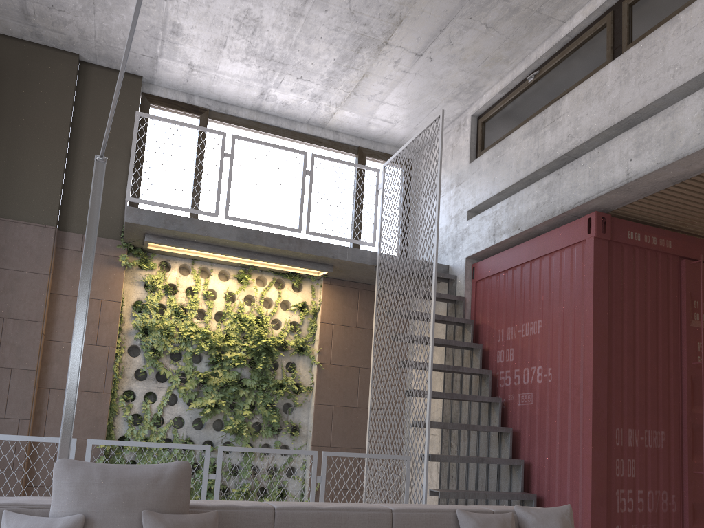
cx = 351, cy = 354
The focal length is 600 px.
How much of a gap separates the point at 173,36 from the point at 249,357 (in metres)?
3.50

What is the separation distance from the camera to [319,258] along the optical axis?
266 inches

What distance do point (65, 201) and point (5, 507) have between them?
16.3 ft

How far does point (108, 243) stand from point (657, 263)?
560cm

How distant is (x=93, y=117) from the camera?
674 centimetres

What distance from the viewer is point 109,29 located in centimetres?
619

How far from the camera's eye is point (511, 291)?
6218mm

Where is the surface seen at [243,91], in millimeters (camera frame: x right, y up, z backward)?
(-1297, 3132, -7178)

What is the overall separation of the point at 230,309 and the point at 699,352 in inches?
194

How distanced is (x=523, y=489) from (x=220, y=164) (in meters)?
4.48

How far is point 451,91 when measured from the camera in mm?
6910

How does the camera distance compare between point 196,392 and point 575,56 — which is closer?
point 575,56

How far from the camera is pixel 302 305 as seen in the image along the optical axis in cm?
771

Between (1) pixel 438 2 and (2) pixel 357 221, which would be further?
(2) pixel 357 221

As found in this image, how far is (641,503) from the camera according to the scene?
200 inches

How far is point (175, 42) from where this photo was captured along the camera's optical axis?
634 cm

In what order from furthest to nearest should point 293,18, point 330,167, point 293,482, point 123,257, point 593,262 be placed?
1. point 330,167
2. point 293,482
3. point 123,257
4. point 293,18
5. point 593,262

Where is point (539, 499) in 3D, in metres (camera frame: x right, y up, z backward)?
(1.70, -1.31, -5.48)

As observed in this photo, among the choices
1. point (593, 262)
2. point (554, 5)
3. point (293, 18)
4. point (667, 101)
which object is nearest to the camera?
point (667, 101)

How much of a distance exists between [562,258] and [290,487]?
4.03 meters

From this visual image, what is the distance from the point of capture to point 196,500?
2.93m

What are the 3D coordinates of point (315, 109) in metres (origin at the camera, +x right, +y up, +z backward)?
(-0.46, 3.04, -7.47)

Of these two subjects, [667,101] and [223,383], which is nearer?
[667,101]
